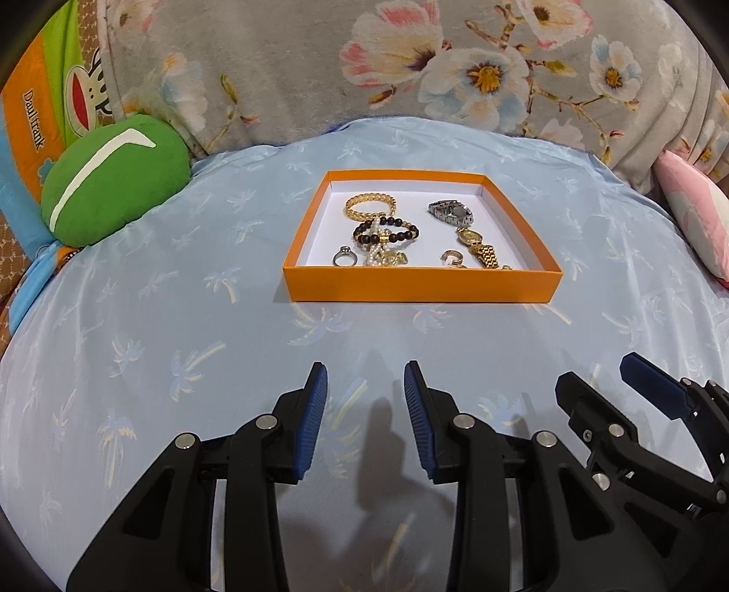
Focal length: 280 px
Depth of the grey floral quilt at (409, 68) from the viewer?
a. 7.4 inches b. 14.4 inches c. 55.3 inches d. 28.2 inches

b.

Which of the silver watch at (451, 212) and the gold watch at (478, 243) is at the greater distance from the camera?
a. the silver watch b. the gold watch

a.

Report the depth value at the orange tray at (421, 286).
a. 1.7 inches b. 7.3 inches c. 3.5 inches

b.

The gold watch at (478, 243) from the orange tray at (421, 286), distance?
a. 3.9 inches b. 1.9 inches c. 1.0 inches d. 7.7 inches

a.

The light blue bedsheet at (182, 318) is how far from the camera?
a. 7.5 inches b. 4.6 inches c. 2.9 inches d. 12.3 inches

a.

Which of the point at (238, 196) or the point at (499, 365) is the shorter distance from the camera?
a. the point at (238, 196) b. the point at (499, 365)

b.

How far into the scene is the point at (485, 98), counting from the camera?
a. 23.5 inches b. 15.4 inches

b.

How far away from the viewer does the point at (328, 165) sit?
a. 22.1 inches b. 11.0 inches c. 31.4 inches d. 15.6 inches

d.

